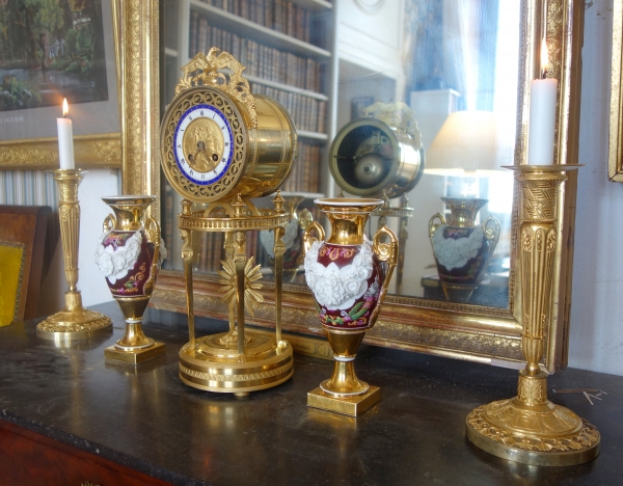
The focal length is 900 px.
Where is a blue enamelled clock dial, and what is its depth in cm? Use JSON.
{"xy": [204, 144], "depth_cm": 99.1}
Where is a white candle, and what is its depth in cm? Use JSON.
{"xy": [542, 115], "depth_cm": 82.0}
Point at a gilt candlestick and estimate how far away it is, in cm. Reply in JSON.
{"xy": [531, 402], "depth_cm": 86.0}
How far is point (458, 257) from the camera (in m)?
1.069
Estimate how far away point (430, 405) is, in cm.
96.5
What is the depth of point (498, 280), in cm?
104.0
